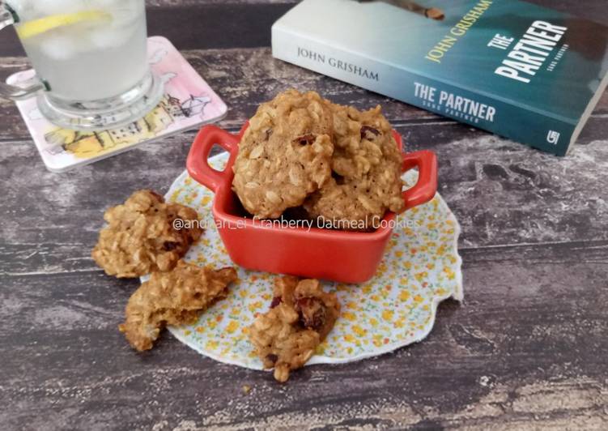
> The lemon slice in glass at (59, 22) is how far from the camera?
512 mm
> Before the grasp: does the red ceramic baking dish at (299, 241) fit within a 41 mm grip aperture? Yes or no?
No
> Report the longest visible dimension of the oatmeal cookie at (284, 153).
61 mm
